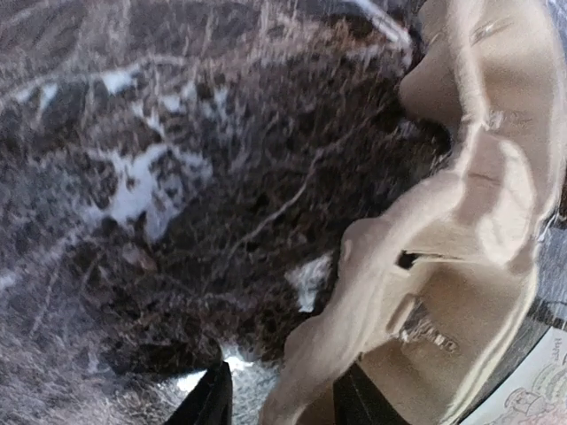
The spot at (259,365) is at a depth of 10.6 centimeters.
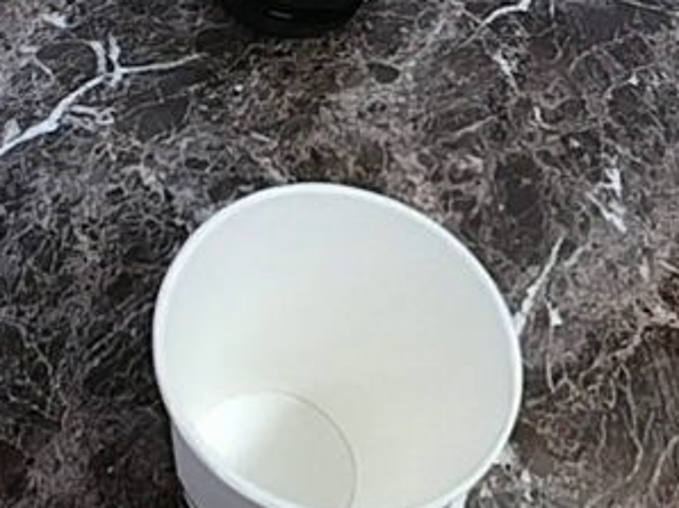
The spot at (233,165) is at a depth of 33.9 centimeters.
